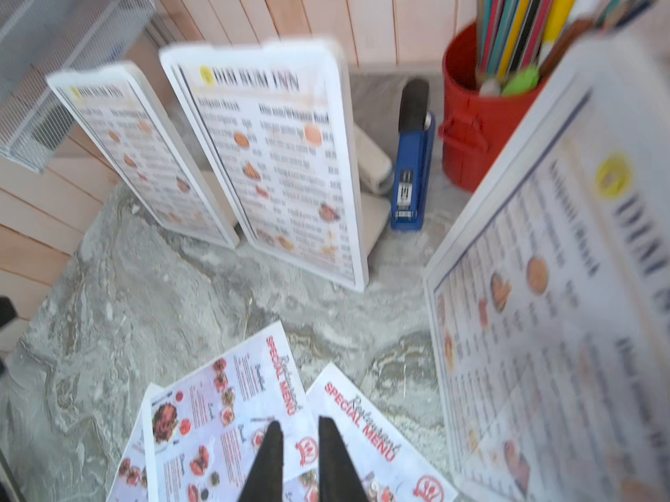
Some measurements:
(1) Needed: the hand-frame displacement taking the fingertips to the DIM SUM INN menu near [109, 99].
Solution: Left by 19.4 cm, up by 9.2 cm, forward by 26.9 cm
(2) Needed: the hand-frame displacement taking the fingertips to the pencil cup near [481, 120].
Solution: Right by 14.0 cm, up by 7.8 cm, forward by 20.1 cm
